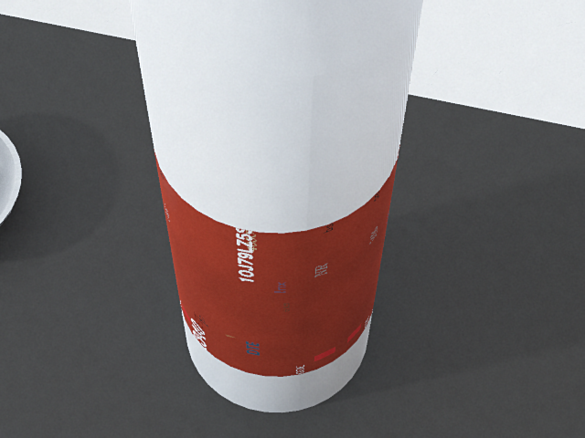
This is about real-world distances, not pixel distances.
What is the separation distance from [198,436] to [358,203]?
0.172 meters

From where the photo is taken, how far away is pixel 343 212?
340 millimetres

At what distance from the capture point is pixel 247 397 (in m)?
0.460

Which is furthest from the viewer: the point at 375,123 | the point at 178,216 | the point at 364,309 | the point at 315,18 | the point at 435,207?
the point at 435,207

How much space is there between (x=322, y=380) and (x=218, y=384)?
0.049m

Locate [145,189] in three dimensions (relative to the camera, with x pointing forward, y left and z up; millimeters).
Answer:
(537, 77, 16)

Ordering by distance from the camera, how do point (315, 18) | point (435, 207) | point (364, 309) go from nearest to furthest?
1. point (315, 18)
2. point (364, 309)
3. point (435, 207)

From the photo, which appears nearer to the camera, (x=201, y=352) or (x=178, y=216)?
(x=178, y=216)

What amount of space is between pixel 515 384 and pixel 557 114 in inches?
45.39

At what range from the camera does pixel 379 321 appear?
49.6 cm

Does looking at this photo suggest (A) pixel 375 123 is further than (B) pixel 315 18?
Yes

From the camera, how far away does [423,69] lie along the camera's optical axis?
5.289 ft

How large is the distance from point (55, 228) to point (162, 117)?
225 millimetres

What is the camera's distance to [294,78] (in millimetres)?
275

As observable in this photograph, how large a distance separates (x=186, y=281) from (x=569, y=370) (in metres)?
0.196

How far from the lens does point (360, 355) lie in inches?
18.57

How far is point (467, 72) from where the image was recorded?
1.610m

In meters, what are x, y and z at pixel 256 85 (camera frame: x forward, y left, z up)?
(0.277, 0.010, 0.036)

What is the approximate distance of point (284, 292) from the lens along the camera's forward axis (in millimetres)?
374

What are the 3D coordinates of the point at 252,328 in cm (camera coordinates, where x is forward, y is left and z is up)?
(40.0, 1.6, -4.3)

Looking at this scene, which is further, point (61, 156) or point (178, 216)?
point (61, 156)

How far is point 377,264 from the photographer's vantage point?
0.410 meters

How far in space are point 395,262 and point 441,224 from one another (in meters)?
0.034
